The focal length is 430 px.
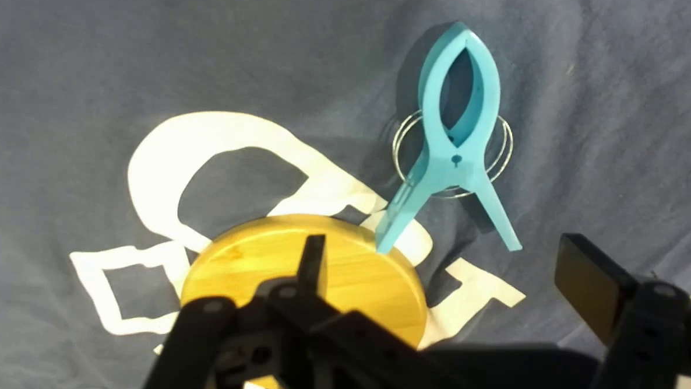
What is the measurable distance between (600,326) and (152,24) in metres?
0.215

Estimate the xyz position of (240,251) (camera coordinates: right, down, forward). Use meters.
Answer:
(-0.062, 0.034, 0.254)

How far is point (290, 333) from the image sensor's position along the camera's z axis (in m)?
0.105

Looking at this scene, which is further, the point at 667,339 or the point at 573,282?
the point at 573,282

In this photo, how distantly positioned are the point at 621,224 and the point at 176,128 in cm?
25.7

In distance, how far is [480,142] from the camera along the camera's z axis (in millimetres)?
205

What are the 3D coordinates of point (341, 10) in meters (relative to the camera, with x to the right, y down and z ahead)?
(-0.002, -0.082, 0.189)

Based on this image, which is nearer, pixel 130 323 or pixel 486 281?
pixel 486 281

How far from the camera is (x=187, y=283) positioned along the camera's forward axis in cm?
27.1

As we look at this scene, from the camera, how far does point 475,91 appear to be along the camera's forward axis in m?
0.201

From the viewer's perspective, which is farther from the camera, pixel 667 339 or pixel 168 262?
pixel 168 262

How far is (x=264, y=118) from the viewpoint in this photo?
0.219 m

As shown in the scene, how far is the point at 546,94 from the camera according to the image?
0.675ft

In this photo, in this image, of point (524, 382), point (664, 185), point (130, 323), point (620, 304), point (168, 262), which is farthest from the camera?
point (130, 323)

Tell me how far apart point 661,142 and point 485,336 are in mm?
168

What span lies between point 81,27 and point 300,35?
3.98 inches

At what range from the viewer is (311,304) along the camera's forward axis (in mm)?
110

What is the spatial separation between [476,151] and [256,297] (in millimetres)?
133

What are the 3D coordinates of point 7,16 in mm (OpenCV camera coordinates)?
(-153, -81, 198)

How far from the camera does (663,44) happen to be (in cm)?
19.0

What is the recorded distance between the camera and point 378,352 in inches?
3.37

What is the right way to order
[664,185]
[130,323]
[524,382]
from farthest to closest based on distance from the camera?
1. [130,323]
2. [664,185]
3. [524,382]

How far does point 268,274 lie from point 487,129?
153 millimetres
